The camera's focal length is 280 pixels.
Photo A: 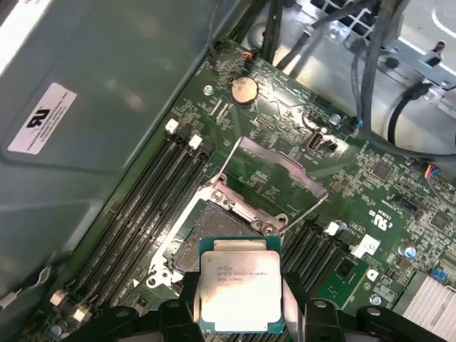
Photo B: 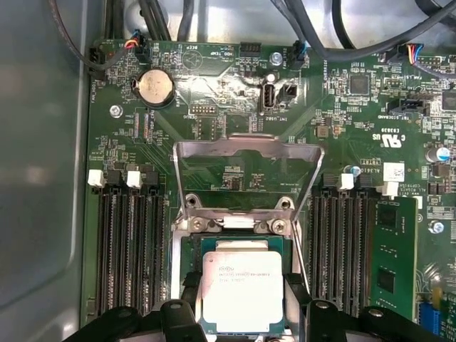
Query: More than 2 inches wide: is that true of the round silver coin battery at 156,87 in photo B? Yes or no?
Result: No
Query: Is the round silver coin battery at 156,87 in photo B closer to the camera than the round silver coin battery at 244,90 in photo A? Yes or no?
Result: Yes
